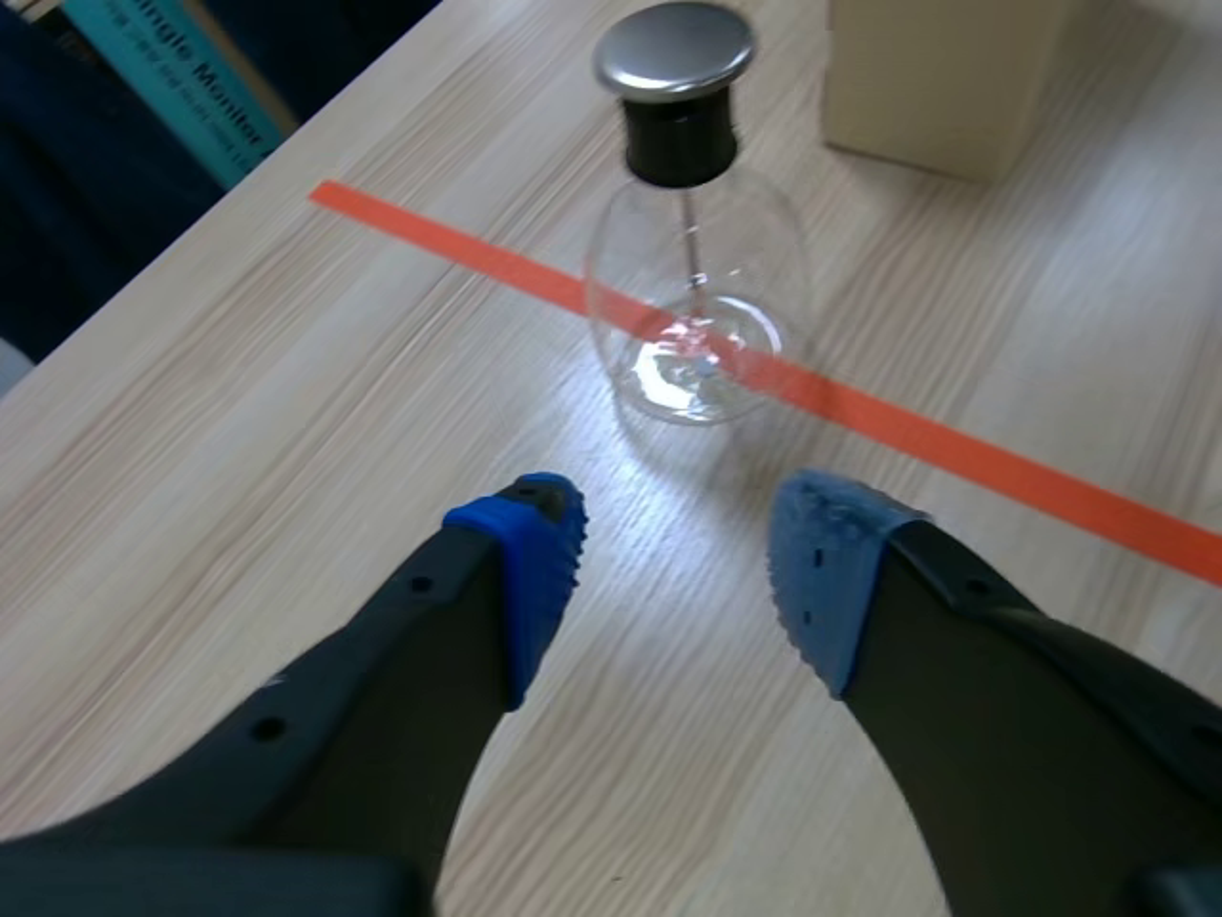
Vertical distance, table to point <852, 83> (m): 0.039
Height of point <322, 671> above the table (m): 0.214
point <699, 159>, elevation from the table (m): 0.123
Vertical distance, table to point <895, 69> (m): 0.051
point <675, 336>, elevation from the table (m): 0.059
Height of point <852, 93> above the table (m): 0.035
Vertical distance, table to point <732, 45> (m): 0.155
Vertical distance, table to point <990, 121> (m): 0.034
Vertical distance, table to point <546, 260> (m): 0.000
